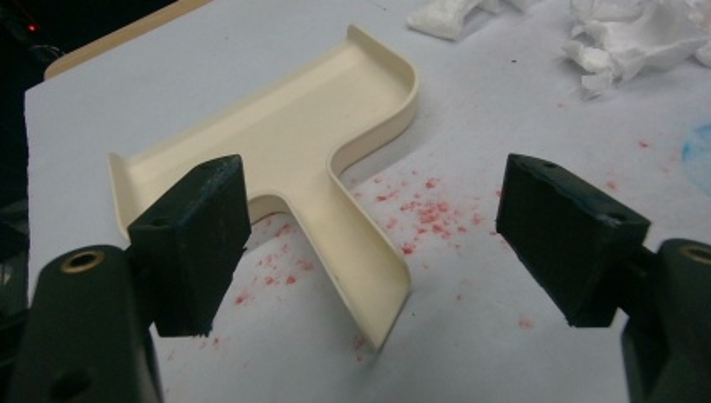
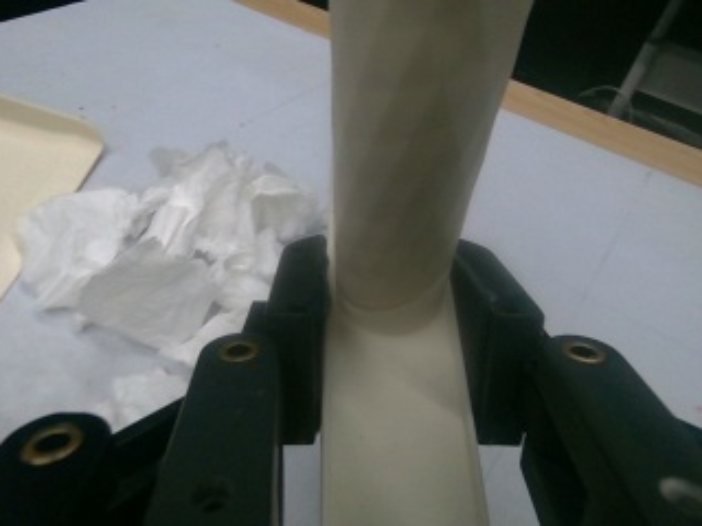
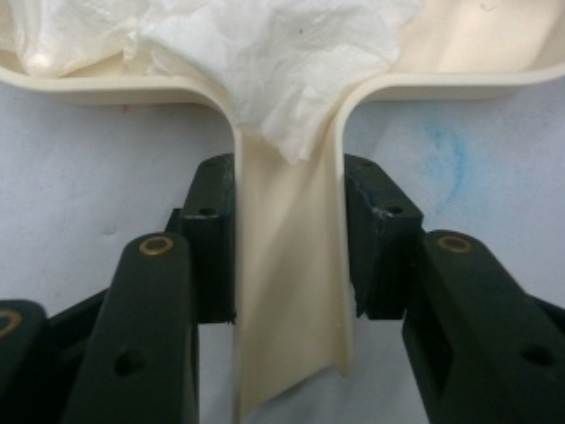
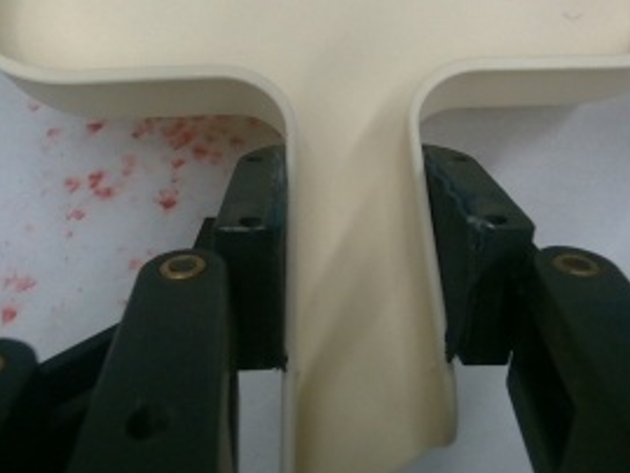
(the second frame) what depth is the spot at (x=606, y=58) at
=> Roughly 1453 millimeters.
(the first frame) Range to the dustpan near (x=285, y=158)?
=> Roughly 204 millimeters.
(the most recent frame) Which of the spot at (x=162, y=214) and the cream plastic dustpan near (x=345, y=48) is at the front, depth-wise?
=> The cream plastic dustpan near (x=345, y=48).
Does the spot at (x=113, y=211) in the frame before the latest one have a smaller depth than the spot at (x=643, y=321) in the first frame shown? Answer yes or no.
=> No.
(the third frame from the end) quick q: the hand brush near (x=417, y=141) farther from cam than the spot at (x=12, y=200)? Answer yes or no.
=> No.
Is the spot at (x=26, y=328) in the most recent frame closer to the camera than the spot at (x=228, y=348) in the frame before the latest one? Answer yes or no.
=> No.
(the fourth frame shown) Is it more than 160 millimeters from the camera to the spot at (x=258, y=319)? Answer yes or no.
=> No.
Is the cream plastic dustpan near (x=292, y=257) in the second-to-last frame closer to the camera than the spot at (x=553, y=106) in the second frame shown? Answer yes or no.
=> Yes.
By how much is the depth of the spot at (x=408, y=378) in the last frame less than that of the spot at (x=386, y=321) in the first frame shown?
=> 48 millimeters.
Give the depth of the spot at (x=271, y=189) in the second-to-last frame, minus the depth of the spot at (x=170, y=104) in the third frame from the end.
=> -240 millimeters.
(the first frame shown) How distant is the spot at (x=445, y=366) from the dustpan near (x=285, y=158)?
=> Roughly 132 millimeters.
